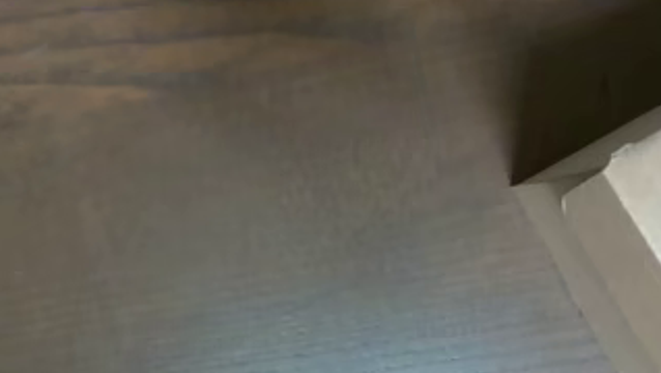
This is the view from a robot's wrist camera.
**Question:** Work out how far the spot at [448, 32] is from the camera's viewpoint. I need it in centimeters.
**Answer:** 28.8 cm

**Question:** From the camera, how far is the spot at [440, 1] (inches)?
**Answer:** 11.4 in

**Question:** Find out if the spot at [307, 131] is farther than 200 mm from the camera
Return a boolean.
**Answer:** True

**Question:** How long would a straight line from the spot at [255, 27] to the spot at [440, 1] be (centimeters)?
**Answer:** 7.7 cm

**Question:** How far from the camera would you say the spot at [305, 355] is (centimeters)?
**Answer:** 28.0 cm

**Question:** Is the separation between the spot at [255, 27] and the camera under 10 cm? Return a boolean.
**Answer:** False

